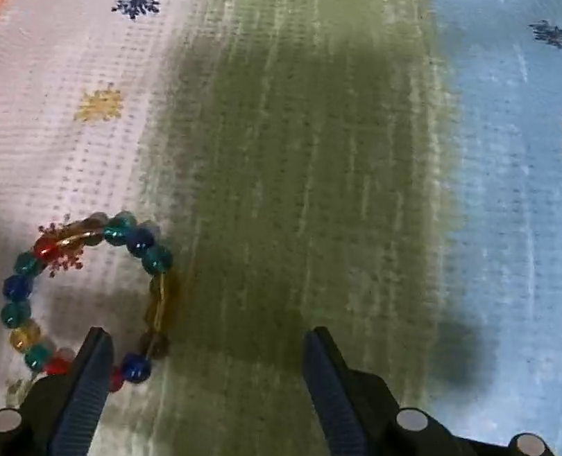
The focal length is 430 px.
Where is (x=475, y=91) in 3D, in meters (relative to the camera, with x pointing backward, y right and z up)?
(-0.146, 0.076, 0.051)

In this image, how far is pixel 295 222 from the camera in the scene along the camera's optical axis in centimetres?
13.5

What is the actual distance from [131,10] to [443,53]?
137 mm

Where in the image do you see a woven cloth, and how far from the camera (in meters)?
(524, 203), 0.131 meters

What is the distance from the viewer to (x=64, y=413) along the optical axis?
0.074m

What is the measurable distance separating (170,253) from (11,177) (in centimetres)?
7.8

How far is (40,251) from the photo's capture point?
0.439ft

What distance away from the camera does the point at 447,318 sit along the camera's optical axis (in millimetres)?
122

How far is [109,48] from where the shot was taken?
0.162 m

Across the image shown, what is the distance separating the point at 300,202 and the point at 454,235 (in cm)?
5.2

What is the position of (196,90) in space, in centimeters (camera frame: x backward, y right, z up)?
(-15.2, -3.1, 5.2)

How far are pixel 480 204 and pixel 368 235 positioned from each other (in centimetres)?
4.1

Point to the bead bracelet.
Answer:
(90,296)

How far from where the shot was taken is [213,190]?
0.140m

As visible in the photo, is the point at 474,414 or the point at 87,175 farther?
the point at 87,175

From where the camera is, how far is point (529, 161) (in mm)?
136

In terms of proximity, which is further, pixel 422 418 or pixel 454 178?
pixel 454 178

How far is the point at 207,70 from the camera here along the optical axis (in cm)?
15.5

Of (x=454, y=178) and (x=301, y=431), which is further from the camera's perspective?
(x=454, y=178)
